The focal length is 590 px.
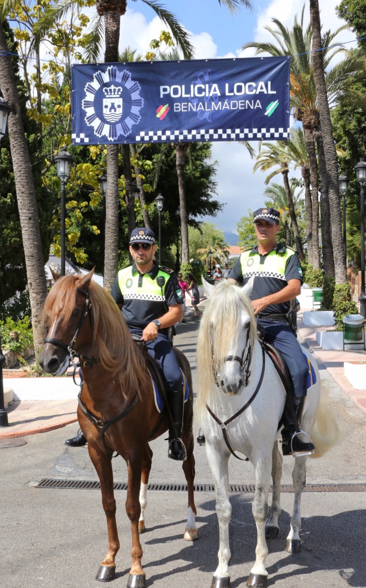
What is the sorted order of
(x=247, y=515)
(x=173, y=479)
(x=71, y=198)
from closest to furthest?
(x=247, y=515)
(x=173, y=479)
(x=71, y=198)

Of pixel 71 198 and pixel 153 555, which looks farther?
pixel 71 198

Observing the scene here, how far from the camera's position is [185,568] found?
15.6ft

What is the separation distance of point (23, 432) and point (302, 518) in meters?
5.47

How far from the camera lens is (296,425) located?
4864mm

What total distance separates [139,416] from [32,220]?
917 cm

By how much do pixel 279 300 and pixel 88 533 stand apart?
2.82 meters

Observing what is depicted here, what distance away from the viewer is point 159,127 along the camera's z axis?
12123 millimetres

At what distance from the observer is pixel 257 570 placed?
4416 millimetres

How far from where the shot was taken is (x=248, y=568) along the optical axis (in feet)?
15.6

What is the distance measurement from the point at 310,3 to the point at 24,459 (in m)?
19.2

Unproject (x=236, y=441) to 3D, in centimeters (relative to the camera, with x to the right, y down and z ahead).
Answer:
(39, 110, 440)

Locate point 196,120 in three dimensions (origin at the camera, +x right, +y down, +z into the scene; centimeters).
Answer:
(27, -349, 1202)

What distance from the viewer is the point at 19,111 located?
42.2 ft

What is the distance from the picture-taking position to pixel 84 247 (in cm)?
3718

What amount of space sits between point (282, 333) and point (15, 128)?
9725mm

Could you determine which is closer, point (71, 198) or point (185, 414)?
point (185, 414)

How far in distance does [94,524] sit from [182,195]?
28.0 m

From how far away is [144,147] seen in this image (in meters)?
36.3

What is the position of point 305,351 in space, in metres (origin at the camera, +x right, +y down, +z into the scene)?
(1.09, 0.51, 5.28)

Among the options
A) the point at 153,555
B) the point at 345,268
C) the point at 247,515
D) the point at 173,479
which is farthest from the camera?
the point at 345,268

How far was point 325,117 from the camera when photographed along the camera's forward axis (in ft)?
67.9

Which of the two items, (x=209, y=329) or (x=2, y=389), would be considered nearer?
(x=209, y=329)
